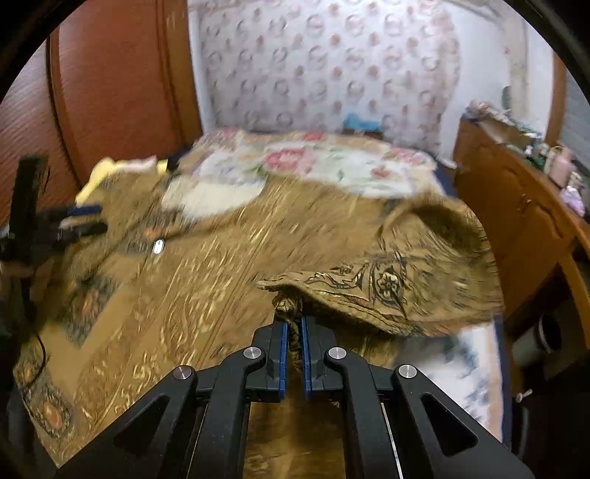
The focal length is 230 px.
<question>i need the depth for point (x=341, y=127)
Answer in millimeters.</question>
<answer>1749 millimeters</answer>
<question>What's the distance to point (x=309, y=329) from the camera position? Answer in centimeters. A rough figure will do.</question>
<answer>10 centimeters</answer>
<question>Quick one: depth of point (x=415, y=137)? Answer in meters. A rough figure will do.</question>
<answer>1.60 meters</answer>
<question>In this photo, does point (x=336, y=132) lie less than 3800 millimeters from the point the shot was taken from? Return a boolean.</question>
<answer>true</answer>
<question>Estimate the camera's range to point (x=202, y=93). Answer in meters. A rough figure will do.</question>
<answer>1.71 meters</answer>
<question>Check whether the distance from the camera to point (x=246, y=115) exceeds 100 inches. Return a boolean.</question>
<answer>false</answer>
